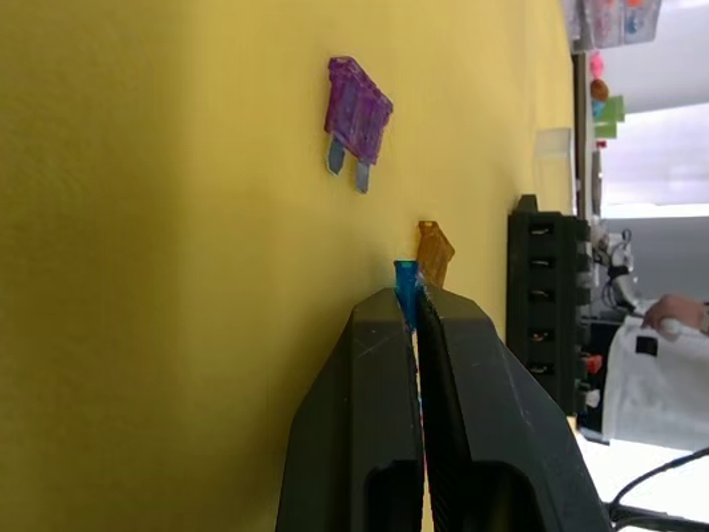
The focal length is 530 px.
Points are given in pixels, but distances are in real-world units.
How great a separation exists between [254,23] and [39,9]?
0.03 metres

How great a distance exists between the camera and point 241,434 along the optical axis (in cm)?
6.8

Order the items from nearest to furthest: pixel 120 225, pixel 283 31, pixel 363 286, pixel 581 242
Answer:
pixel 120 225
pixel 283 31
pixel 363 286
pixel 581 242

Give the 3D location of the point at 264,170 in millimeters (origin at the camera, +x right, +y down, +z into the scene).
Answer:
(-13, -13, 72)

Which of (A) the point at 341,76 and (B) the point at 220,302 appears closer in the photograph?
(B) the point at 220,302

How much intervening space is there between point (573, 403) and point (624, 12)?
0.59 m

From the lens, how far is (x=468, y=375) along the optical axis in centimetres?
6.7

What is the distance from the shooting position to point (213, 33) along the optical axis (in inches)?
2.45

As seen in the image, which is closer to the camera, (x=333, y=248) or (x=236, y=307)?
(x=236, y=307)

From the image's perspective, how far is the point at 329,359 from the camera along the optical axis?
79mm

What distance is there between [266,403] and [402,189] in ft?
0.20

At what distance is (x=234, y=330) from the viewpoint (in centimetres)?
6.6

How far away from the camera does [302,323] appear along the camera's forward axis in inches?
3.14

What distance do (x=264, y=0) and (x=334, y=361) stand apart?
2.06 inches

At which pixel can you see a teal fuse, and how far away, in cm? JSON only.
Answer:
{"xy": [405, 278], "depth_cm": 10.3}

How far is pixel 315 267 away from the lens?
0.08 meters

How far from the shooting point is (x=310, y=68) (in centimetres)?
8.3

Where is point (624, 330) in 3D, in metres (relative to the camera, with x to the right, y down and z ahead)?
(0.616, 0.147, 1.186)
